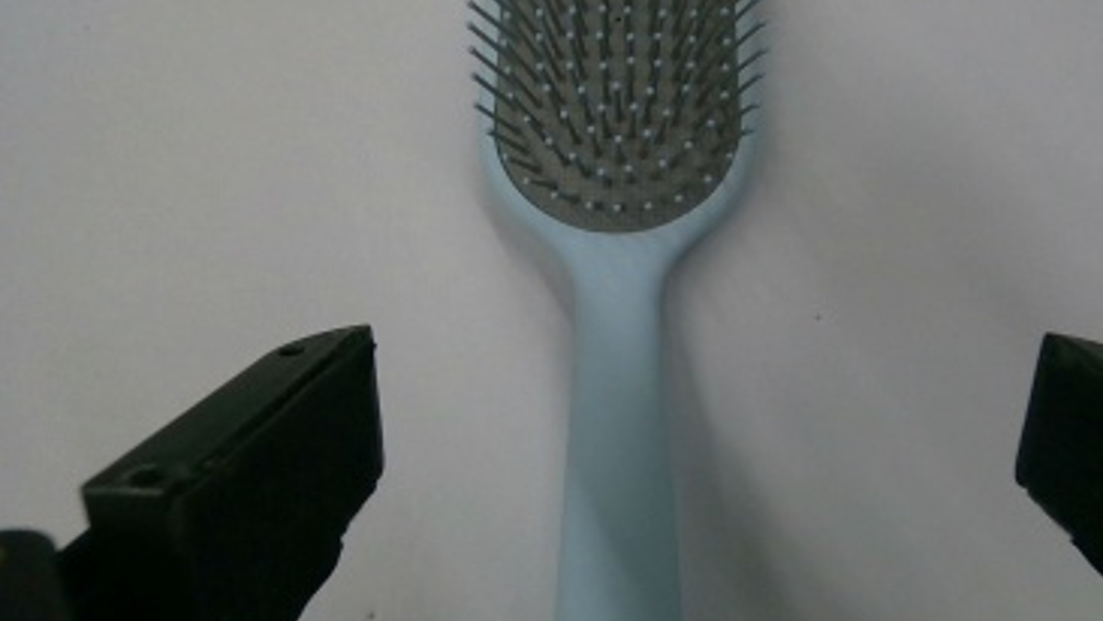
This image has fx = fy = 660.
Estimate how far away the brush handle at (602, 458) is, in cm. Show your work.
Actual size ≈ 2.3 cm
Opposite edges: (568, 458), (667, 458)
Apparent size = 667 − 568 = 99 px
Distance = focal length × actual size ÷ apparent size = 660 × 2.3 ÷ 99 = 15.3 cm
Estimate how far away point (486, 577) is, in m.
0.161
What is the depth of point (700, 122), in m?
0.161
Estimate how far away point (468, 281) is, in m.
0.176
